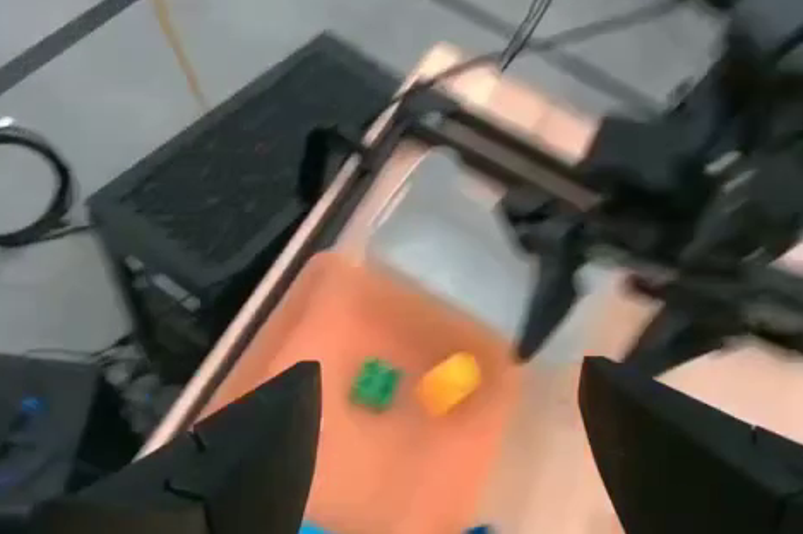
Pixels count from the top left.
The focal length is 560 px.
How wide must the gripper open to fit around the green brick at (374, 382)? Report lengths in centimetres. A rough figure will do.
3 cm
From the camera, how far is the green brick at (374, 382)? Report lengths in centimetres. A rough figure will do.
44 cm
